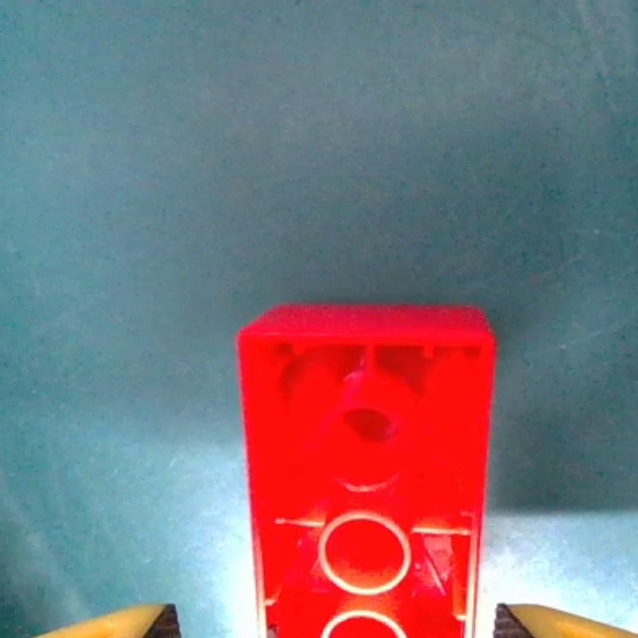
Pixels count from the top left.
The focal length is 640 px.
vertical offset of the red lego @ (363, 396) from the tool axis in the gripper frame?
3.5 cm up
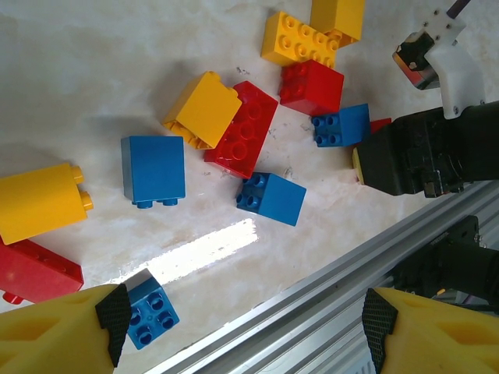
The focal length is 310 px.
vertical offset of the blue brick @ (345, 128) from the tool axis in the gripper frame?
0.4 cm up
